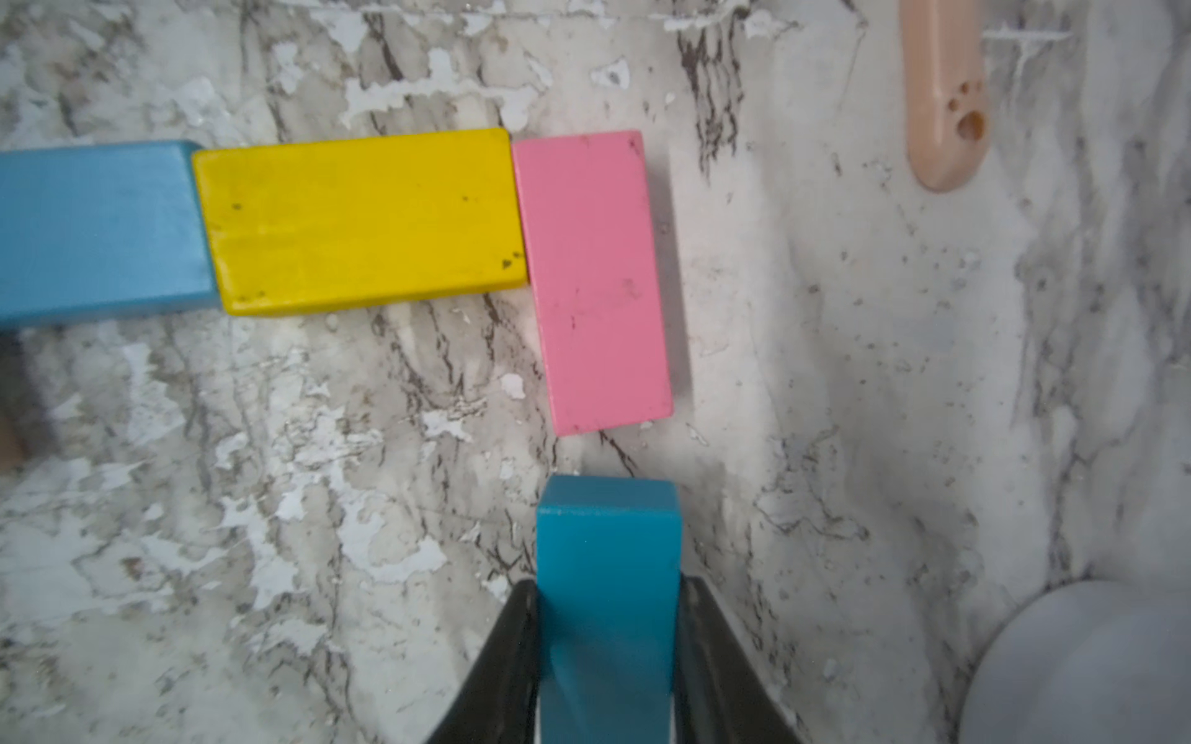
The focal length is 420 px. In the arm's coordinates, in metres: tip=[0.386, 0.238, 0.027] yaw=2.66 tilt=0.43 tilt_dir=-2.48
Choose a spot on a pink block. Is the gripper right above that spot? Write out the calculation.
Pink block: at (593, 276)
Going straight down, the gripper lands at: (600, 607)
Offset right in the picture ≈ -0.001 m
Offset up in the picture ≈ 0.069 m
Picture right, in the arm's axes = (cos(yaw), sin(yaw)) = (cos(2.66), sin(2.66)) = (-0.886, 0.463)
Picture up, in the arm's axes = (-sin(yaw), cos(yaw)) = (-0.463, -0.886)
Move = offset right * picture right + offset up * picture up = -0.001 * (-0.886, 0.463) + 0.069 * (-0.463, -0.886) = (-0.031, -0.062) m
Goal = tip + move = (0.386, 0.238) + (-0.031, -0.062) = (0.355, 0.176) m
Length of the move = sqrt((-0.031)^2 + (-0.062)^2) = 0.069 m
Lined up (within 0.02 m)? 0.069 >= 0.02, so no
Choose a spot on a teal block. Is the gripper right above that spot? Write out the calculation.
Teal block: at (608, 540)
Going straight down, the gripper lands at: (600, 607)
Offset right in the picture ≈ 0.000 m
Offset up in the picture ≈ 0.019 m
Picture right, in the arm's axes = (cos(yaw), sin(yaw)) = (cos(2.66), sin(2.66)) = (-0.886, 0.463)
Picture up, in the arm's axes = (-sin(yaw), cos(yaw)) = (-0.463, -0.886)
Move = offset right * picture right + offset up * picture up = 0.000 * (-0.886, 0.463) + 0.019 * (-0.463, -0.886) = (-0.009, -0.017) m
Goal = tip + move = (0.386, 0.238) + (-0.009, -0.017) = (0.377, 0.221) m
Length of the move = sqrt((-0.009)^2 + (-0.017)^2) = 0.019 m
Lined up (within 0.02 m)? 0.019 < 0.02, so yes
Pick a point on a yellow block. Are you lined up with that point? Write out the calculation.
Yellow block: at (361, 220)
Going straight down, the gripper lands at: (600, 607)
Offset right in the picture ≈ -0.049 m
Offset up in the picture ≈ 0.078 m
Picture right, in the arm's axes = (cos(yaw), sin(yaw)) = (cos(2.66), sin(2.66)) = (-0.886, 0.463)
Picture up, in the arm's axes = (-sin(yaw), cos(yaw)) = (-0.463, -0.886)
Move = offset right * picture right + offset up * picture up = -0.049 * (-0.886, 0.463) + 0.078 * (-0.463, -0.886) = (0.007, -0.092) m
Goal = tip + move = (0.386, 0.238) + (0.007, -0.092) = (0.393, 0.146) m
Length of the move = sqrt(0.007^2 + (-0.092)^2) = 0.092 m
Lined up (within 0.02 m)? 0.092 >= 0.02, so no
